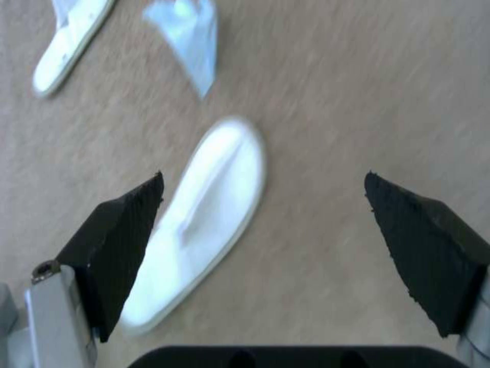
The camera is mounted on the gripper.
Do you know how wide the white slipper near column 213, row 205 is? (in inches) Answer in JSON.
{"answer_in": 3.9}
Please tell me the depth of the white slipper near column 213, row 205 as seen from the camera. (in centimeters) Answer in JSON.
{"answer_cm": 29.8}
